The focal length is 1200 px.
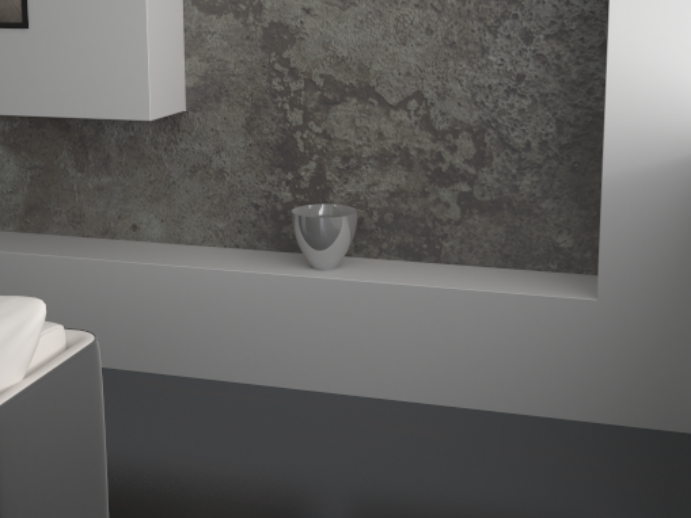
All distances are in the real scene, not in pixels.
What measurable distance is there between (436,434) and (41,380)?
5.56 ft

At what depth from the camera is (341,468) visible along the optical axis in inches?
132

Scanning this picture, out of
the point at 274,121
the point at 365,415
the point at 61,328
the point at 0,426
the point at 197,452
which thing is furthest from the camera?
the point at 274,121

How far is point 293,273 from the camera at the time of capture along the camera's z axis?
3885mm

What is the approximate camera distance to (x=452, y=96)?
12.6ft

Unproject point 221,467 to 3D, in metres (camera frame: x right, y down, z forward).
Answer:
(-0.35, 0.58, 3.36)

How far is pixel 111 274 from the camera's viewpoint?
4055mm

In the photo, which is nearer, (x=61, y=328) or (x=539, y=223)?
(x=61, y=328)

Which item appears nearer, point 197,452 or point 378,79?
point 197,452

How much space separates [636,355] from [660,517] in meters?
0.64

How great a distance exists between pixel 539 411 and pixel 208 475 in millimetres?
1067

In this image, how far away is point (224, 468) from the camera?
3.35 meters

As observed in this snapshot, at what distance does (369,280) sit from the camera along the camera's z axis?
150 inches

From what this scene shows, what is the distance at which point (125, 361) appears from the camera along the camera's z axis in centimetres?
412

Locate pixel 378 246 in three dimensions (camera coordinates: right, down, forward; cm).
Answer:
(11, -5, 405)

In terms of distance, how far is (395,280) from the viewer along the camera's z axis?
3807mm

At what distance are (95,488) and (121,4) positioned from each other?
1938mm

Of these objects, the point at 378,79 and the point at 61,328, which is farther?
the point at 378,79

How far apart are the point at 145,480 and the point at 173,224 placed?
1227 millimetres

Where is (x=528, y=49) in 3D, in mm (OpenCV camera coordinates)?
(576, -661, 3749)

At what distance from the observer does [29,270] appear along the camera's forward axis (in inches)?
163

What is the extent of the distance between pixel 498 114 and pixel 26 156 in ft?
5.77

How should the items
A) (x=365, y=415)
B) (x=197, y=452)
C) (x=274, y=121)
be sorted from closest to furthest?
(x=197, y=452), (x=365, y=415), (x=274, y=121)
